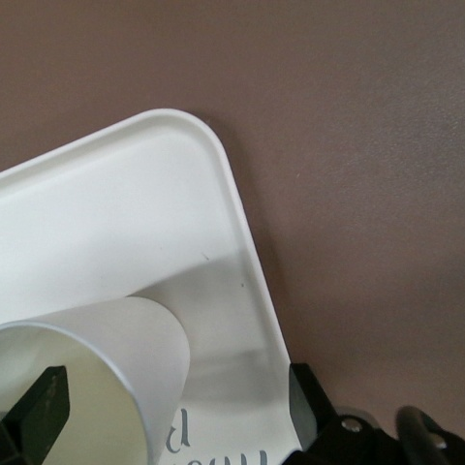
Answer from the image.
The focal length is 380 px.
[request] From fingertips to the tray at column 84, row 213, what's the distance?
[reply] About 0.097 m straight-line.
